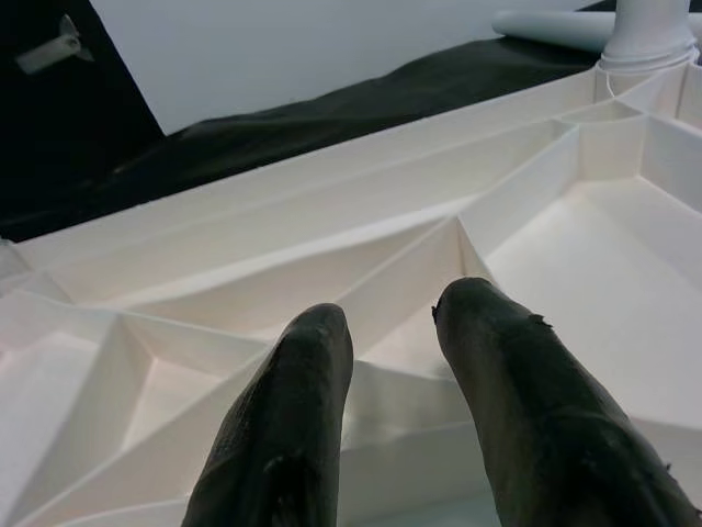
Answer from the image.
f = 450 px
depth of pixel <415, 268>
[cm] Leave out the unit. 19
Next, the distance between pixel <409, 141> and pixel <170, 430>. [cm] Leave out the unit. 23
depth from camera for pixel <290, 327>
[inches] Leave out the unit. 3
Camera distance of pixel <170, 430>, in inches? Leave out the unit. 6
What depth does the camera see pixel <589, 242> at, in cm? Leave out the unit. 21
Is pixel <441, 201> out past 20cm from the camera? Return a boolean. true
